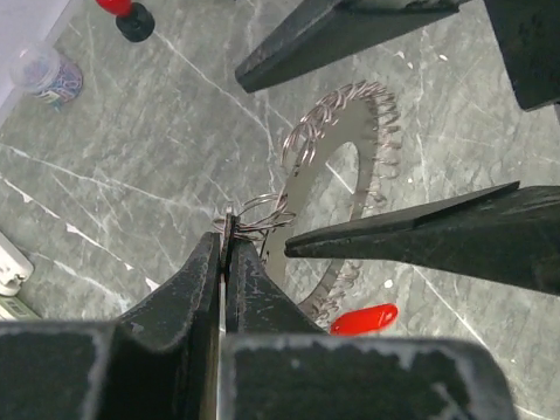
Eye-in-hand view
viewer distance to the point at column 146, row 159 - 49 centimeters
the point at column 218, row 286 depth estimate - 10 centimeters
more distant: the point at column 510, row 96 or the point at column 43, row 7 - the point at column 43, row 7
